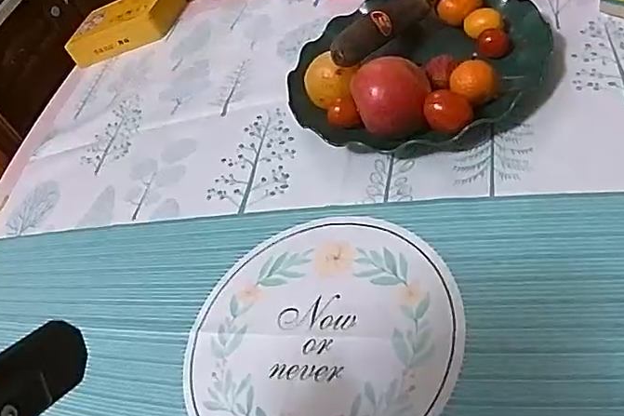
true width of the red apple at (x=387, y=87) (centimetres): 5.4
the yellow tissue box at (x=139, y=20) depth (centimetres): 67.9
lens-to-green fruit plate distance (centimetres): 44.8
